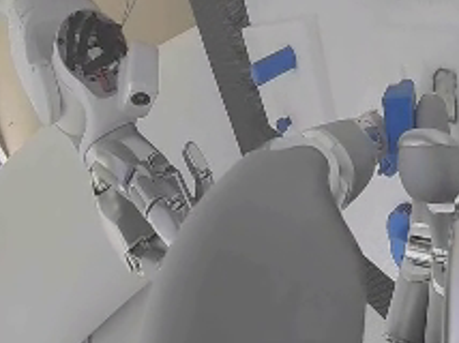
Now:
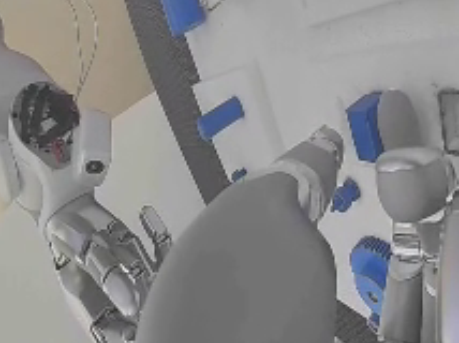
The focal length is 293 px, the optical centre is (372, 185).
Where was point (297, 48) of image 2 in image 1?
[363, 10]
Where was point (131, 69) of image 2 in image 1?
[171, 5]
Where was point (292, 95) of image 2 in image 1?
[352, 55]
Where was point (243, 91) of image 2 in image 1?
[298, 42]
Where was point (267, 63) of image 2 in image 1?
[328, 19]
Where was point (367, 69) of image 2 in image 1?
[438, 46]
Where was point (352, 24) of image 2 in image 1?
out of view
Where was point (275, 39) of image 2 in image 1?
out of view
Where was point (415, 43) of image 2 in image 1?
out of view
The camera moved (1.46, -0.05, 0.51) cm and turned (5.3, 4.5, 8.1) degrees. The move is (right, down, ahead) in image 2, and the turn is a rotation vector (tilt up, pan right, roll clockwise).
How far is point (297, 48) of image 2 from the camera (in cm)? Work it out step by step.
Same point in image 1: (363, 10)
Lens distortion: too large to triangulate
Depth by eye ≈ 14.9 cm
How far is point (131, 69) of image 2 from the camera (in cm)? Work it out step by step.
Same point in image 1: (171, 5)
Lens distortion: too large to triangulate
Depth by eye ≈ 118.4 cm
